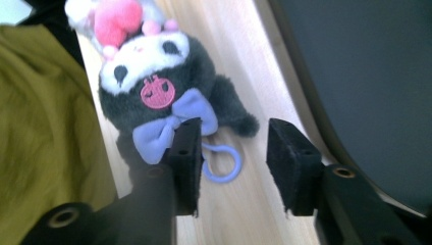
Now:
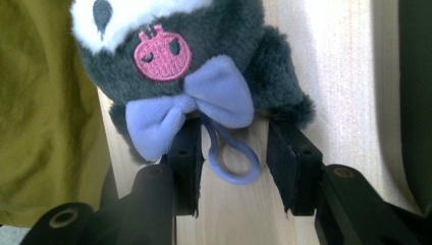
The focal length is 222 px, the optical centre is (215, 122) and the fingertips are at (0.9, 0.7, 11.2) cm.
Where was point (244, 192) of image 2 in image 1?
[230, 192]
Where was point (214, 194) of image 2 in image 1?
[205, 195]
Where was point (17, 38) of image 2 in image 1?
[25, 117]
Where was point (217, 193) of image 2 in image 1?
[207, 194]
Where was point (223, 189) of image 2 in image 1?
[213, 192]
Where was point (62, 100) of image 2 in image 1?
[66, 159]
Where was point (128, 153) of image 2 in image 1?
[128, 174]
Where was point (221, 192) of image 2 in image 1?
[212, 195]
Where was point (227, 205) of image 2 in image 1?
[219, 206]
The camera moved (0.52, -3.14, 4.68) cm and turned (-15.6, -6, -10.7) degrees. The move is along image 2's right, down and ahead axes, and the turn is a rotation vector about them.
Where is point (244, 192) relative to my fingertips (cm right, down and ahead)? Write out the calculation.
Same point in image 1: (230, 192)
Lens distortion: small
Without the rotation = (230, 192) rotated by (15.6, 6, 10.7) degrees = (245, 134)
Disparity in y = 134 - 192 = -58 px
Pixels from centre = 134 - 122 = 12 px
Depth = (focal length × move down - pixels from centre × move ahead) / disparity = (222 × (-3.14) - 12 × 4.68) / (-58) = (-697.08 - 56.16) / (-58) = -753.24 / (-58) = 13.0 cm
Right of the camera = (x - centre x) × depth / focal length = (244 - 215) × 13.0 / 222 = 1.7 cm
Down from the camera = (y - centre y) × depth / focal length = (192 - 122) × 13.0 / 222 = 4.1 cm
Offset = (right, down, depth) - fingertips = (1.7, 4.1, 13.0) - (0.9, 0.7, 11.2) = (0.8, 3.4, 1.8) cm
Is that point where the fingertips would close? no
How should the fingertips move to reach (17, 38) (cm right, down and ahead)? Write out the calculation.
Same point in image 1: (25, 117)
Lens distortion: small
Without the rotation = (25, 117) rotated by (15.6, 6, 10.7) degrees = (61, 24)
Disparity in x = 61 - 17 = 44 px
Pixels from centre = 61 - 215 = -154 px
Depth = (focal length × move right - pixels from centre × move ahead) / disparity = (222 × 0.52 - (-154) × 4.68) / 44 = (115.44 - (-720.72)) / 44 = 836.16 / 44 = 19.0 cm
Right of the camera ≈ -17.1 cm
Down from the camera ≈ -7.2 cm
Offset = (right, down, depth) - fingertips = (-17.1, -7.2, 19.0) - (0.9, 0.7, 11.2) = (-18.0, -7.9, 7.8) cm
Is that point where the fingertips would close? no
